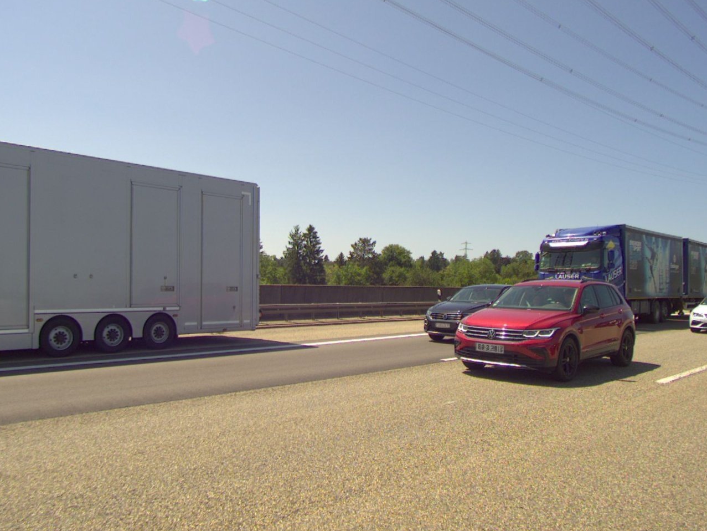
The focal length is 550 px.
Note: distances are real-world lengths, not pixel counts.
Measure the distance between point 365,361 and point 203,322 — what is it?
4.38m

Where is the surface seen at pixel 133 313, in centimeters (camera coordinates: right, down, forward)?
(-485, 101, 1161)

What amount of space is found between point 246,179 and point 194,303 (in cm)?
341

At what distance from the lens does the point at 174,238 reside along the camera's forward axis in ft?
40.7

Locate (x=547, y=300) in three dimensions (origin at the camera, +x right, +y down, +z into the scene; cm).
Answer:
(377, 68, 1132)

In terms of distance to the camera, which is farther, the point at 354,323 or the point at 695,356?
the point at 354,323

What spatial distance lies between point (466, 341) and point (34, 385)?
688 centimetres

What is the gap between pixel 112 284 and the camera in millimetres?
11266

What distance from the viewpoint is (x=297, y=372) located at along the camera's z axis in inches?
363

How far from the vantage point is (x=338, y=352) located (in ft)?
39.5

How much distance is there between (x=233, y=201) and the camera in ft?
44.8

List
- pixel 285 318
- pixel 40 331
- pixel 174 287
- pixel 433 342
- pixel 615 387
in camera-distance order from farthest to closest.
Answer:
pixel 285 318
pixel 433 342
pixel 174 287
pixel 40 331
pixel 615 387

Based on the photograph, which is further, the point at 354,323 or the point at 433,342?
the point at 354,323

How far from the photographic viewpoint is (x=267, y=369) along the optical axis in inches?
372

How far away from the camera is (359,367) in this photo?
991 cm

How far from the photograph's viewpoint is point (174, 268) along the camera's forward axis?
40.6ft

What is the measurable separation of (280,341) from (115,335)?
14.5 ft

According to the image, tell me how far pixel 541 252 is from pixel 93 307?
18.0m

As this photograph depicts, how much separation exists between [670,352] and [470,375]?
253 inches

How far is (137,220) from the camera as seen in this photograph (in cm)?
1175

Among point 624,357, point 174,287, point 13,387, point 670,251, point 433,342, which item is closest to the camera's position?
point 13,387

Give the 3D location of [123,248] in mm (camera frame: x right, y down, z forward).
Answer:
(-5006, -357, 11480)
